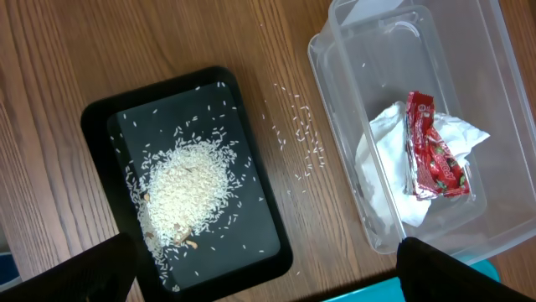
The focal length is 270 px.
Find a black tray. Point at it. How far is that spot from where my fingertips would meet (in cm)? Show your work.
Where the fingertips would meet: at (266, 248), depth ≈ 9.5 cm
Black tray: at (233, 268), depth ≈ 36.9 cm
Ahead = object depth - fingertip depth = 36.9 - 9.5 = 27.4 cm
Right of the fingertips ≈ -4.8 cm
Down from the fingertips ≈ 12.3 cm
Total distance = √(ahead² + right² + down²) = √(27.4² + (-4.8)² + 12.3²) = 30.4 cm
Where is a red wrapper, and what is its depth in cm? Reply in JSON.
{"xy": [436, 176], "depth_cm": 33.4}
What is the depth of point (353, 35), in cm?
37.5
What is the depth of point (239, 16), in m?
0.36
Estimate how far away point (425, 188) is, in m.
0.33
